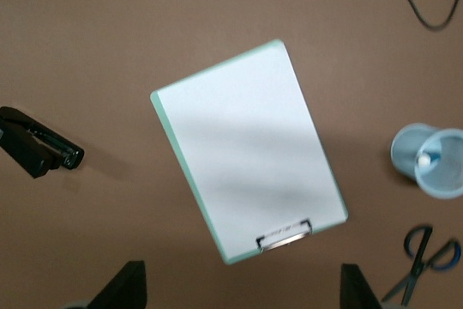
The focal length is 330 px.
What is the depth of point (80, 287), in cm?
57.4
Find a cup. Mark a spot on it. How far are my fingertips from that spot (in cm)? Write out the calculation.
Where the fingertips would meet: pixel (245, 271), depth ≈ 16.4 cm
Cup: pixel (441, 160), depth ≈ 51.4 cm
Ahead = object depth - fingertip depth = 51.4 - 16.4 = 35.0 cm
Right of the fingertips ≈ 28.2 cm
Down from the fingertips ≈ -4.6 cm
Straight-line distance = sqrt(ahead^2 + right^2 + down^2) = sqrt(35.0^2 + 28.2^2 + (-4.6)^2) = 45.2 cm
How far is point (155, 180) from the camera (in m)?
0.541
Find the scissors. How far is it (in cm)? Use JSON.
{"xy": [421, 265], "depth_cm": 55.6}
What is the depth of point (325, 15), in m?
0.497
